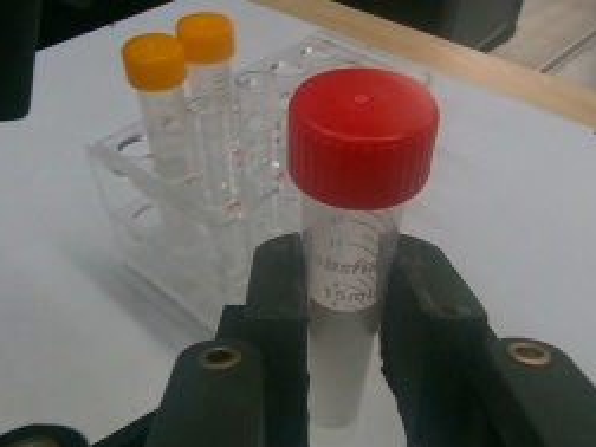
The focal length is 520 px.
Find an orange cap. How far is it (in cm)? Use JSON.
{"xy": [152, 53], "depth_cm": 17.0}
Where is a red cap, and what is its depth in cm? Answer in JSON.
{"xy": [365, 112], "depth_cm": 6.1}
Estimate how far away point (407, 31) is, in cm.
51.2
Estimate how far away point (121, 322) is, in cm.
24.7
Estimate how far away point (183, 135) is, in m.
0.199
